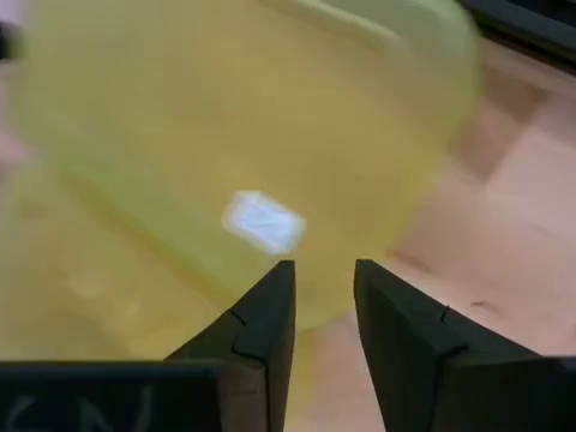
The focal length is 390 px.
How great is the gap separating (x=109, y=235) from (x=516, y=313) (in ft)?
0.717

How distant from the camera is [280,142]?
0.197 metres

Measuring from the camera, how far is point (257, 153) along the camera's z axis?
202mm

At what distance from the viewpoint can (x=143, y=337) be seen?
231 mm

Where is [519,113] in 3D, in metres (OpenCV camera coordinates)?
(0.094, -0.042, 0.156)

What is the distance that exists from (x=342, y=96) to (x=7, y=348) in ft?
0.936

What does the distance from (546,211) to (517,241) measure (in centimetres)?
1.6

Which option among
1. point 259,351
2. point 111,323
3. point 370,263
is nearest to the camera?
point 259,351

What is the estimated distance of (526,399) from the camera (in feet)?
0.138

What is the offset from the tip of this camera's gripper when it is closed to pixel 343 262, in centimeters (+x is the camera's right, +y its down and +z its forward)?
(1.4, 0.3, 7.6)

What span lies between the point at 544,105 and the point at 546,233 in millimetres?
51

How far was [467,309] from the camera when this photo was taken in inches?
6.47

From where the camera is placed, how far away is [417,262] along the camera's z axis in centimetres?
17.3

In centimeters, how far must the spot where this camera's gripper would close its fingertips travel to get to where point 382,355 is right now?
2.8

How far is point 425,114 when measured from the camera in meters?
0.171

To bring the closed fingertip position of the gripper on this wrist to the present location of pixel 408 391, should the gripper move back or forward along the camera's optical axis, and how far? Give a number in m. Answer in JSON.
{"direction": "back", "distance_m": 0.037}

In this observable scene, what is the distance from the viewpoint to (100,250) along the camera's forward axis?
0.241 meters

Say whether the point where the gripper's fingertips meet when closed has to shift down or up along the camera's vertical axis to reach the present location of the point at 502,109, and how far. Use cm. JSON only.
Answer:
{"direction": "up", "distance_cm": 6.3}

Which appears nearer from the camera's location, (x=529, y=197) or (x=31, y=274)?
(x=529, y=197)

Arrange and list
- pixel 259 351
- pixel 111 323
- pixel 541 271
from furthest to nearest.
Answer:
pixel 111 323
pixel 541 271
pixel 259 351

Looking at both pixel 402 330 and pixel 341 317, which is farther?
pixel 341 317

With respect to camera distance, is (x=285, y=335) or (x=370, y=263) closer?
(x=285, y=335)

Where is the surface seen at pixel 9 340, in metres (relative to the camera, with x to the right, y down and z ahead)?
(-0.197, 0.088, 0.277)

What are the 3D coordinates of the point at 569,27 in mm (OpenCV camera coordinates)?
(100, -67, 136)

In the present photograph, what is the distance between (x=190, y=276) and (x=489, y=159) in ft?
0.521

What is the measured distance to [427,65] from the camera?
0.554 ft

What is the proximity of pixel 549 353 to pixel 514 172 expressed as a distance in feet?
0.244
